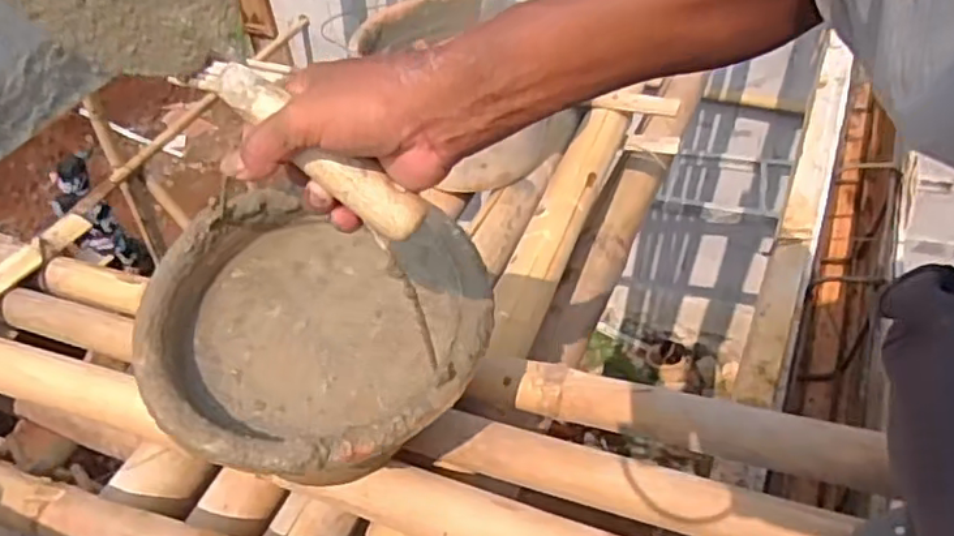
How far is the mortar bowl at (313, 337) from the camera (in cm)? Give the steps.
Edge pixels: (132, 337), (491, 337)
True span ≈ 26.6 cm
Span in pixels = 491 − 132 = 359 px
Focal length ≈ 760 px
Depth = focal length × true span ÷ span in pixels = 760 × 26.6 ÷ 359 = 56.3 cm
